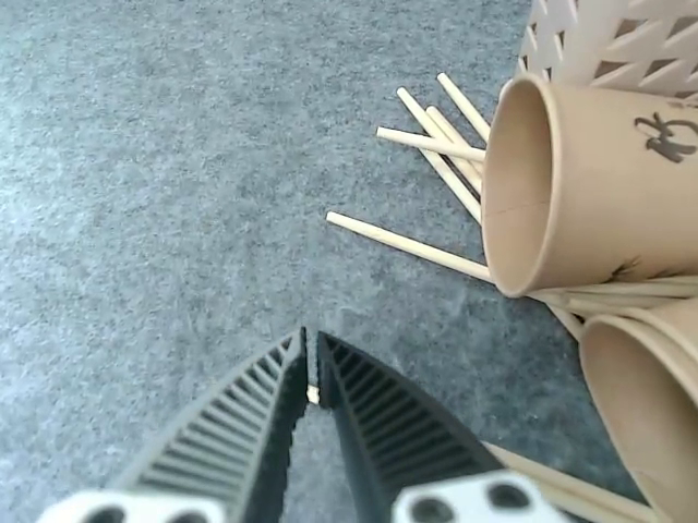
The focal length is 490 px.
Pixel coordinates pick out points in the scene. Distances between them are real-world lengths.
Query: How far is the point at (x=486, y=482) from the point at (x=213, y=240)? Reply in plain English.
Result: roughly 17.0 cm
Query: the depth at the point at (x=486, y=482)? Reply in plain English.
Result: That's 7.8 cm.
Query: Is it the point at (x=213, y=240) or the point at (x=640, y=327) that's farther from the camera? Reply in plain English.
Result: The point at (x=213, y=240) is further.
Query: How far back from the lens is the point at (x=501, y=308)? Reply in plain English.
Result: Around 19.7 cm.
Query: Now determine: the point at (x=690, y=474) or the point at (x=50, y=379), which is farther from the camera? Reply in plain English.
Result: The point at (x=50, y=379) is further away.
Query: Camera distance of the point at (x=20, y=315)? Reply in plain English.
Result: About 21.0 cm.
